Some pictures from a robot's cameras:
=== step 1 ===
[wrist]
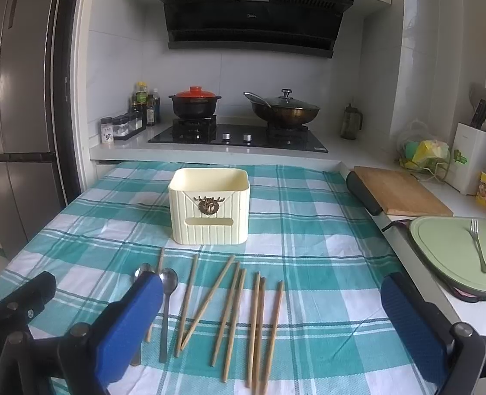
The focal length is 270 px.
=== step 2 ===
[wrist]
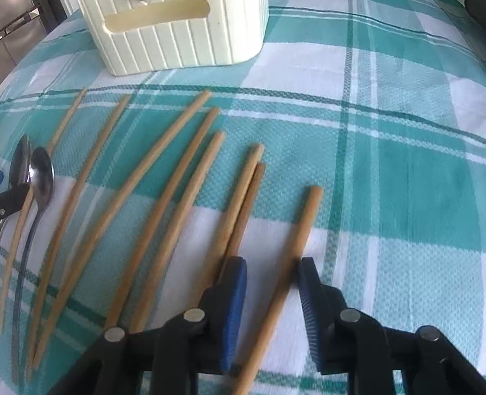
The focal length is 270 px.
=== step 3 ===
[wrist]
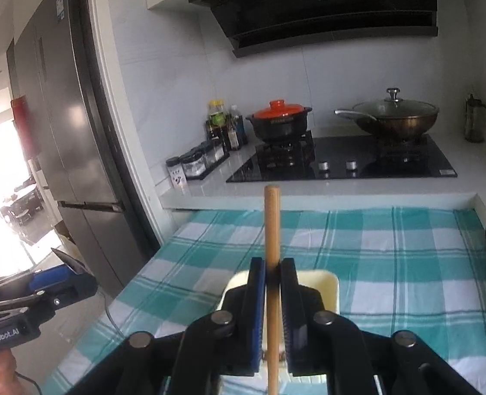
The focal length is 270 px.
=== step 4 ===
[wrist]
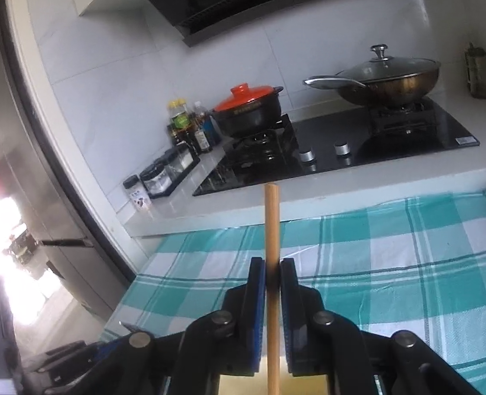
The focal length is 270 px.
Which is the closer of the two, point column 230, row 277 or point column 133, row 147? Point column 230, row 277
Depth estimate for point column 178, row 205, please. 29.2 inches
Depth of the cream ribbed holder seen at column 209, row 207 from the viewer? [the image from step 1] 20.0 inches
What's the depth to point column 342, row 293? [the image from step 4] 14.2 inches
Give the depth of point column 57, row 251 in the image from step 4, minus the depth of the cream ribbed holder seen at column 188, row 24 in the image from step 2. 37.1 inches
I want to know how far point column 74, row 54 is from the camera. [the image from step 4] 25.3 inches
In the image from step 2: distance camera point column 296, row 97 7.0 inches
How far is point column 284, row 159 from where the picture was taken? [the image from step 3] 36.9 inches
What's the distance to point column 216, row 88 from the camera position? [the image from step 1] 54.8 inches
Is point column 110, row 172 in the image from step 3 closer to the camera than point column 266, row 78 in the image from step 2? No
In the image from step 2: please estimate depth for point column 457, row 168 5.3 inches
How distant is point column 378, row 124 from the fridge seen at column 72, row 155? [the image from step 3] 48.6 inches
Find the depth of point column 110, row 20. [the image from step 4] 29.9 inches
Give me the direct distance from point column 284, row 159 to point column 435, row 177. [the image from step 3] 20.4 inches
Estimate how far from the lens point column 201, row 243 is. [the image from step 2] 5.3 inches
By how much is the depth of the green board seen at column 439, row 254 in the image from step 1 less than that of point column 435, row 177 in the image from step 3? 8.3 inches
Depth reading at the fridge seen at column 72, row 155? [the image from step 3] 40.5 inches
